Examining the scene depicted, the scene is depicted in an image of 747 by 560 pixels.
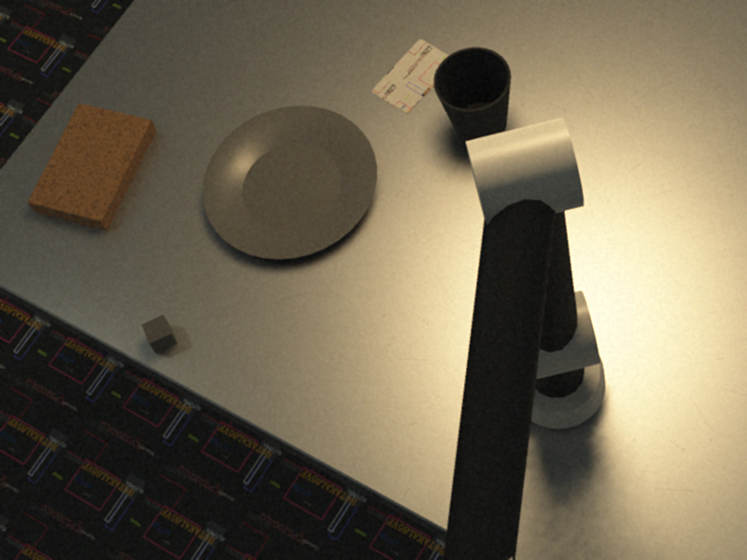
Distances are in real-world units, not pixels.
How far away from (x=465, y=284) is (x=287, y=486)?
91.8cm

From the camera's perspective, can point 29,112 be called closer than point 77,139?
No

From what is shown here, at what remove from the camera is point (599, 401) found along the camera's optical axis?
4.877 feet

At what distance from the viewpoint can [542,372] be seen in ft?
4.579

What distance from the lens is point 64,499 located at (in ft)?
8.100

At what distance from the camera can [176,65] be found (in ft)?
5.838

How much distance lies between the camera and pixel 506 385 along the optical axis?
3.702 feet

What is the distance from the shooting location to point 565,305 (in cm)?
131.7

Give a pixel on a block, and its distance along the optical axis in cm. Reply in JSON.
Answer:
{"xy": [159, 334], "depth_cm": 158.9}

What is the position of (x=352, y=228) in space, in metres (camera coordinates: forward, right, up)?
(1.620, -0.022, 0.054)

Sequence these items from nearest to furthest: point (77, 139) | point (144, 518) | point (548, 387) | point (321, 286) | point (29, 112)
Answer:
point (548, 387) < point (321, 286) < point (77, 139) < point (144, 518) < point (29, 112)

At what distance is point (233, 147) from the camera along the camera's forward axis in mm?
1697

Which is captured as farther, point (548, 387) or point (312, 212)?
point (312, 212)

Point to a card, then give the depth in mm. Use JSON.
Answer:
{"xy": [411, 77], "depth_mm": 1715}

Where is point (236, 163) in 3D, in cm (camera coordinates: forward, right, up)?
(169.0, -15.0, 12.7)

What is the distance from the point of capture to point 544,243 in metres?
1.145

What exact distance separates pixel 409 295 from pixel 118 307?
31.3 cm

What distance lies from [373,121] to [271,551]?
90.8 cm

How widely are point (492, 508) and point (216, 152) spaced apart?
699 millimetres
